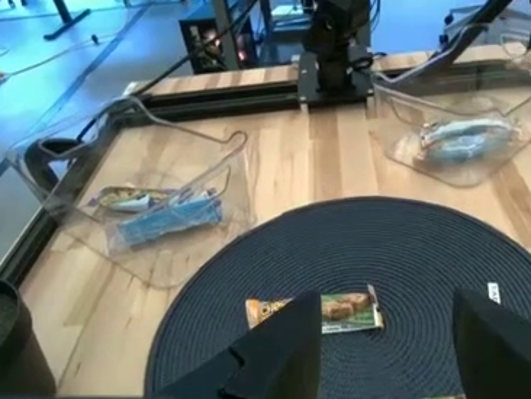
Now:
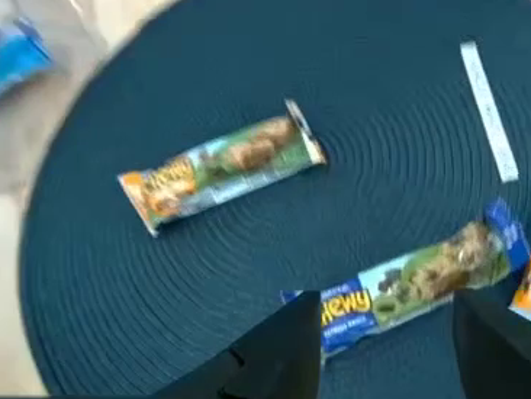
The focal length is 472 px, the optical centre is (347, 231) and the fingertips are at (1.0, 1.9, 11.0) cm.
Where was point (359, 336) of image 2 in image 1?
out of view
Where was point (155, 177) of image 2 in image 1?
[271, 307]
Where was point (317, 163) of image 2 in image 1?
[377, 327]
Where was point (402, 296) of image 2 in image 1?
out of view
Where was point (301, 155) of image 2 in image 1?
[368, 319]
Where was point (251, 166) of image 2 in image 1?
[334, 316]
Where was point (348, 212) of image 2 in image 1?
[391, 363]
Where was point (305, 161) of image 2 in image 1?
[370, 324]
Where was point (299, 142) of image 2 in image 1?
[370, 311]
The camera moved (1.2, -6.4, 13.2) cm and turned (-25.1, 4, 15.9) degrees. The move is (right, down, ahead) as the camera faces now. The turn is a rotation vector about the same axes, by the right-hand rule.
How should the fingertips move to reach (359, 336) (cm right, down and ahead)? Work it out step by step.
In image 1: out of view, so can't triangulate
Depth by eye ~ 23.8 cm
Right of the camera = (x - centre x) * depth / focal length = (359 - 347) * 23.8 / 472 = 0.6 cm
Down from the camera = (y - centre y) * depth / focal length = (336 - 231) * 23.8 / 472 = 5.3 cm
From the fingertips = (right, down, depth) - fingertips = (0.6, 5.3, 23.8) - (1.0, 1.9, 11.0) = (-0.4, 3.4, 12.8) cm
Would closing now pinch that exact spot? no
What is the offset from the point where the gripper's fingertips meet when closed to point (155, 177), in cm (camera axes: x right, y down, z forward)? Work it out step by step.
In image 1: (271, 307)
Lens distortion: small
With the camera's turn undone = (271, 307) rotated by (25.1, -4, -15.9) degrees = (230, 122)
Parallax in x = 230 - 155 = 75 px
Pixels from centre = 230 - 347 = -117 px
Depth = (focal length * move right - pixels from centre * move ahead) / parallax = (472 * 1.2 - (-117) * 13.2) / 75 = (566.4 - (-1544.4)) / 75 = 2110.8 / 75 = 28.1 cm
Right of the camera = (x - centre x) * depth / focal length = (155 - 347) * 28.1 / 472 = -11.4 cm
Down from the camera = (y - centre y) * depth / focal length = (177 - 231) * 28.1 / 472 = -3.2 cm
From the fingertips = (right, down, depth) - fingertips = (-11.4, -3.2, 28.1) - (1.0, 1.9, 11.0) = (-12.4, -5.1, 17.1) cm
Would closing now pinch that exact spot? no
